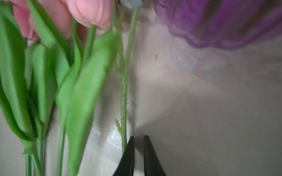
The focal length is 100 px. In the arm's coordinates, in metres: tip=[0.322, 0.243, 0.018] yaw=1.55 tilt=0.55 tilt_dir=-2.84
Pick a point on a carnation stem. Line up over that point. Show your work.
Carnation stem: at (124, 106)
Spot straight below the gripper: (141, 140)
Offset right in the image: about -0.017 m
Offset up in the image: about 0.033 m
Image right, in the arm's axes = (cos(yaw), sin(yaw)) = (cos(1.55), sin(1.55)) = (0.021, 1.000)
Image up, in the arm's axes = (-sin(yaw), cos(yaw)) = (-1.000, 0.021)
Move = offset right * image right + offset up * image up = -0.017 * (0.021, 1.000) + 0.033 * (-1.000, 0.021) = (-0.033, -0.016) m
Target = tip + move = (0.322, 0.243) + (-0.033, -0.016) = (0.289, 0.227) m
Length of the move = sqrt((-0.033)^2 + (-0.016)^2) = 0.037 m
Lined up before moving (within 0.02 m)? 0.037 >= 0.02, so no
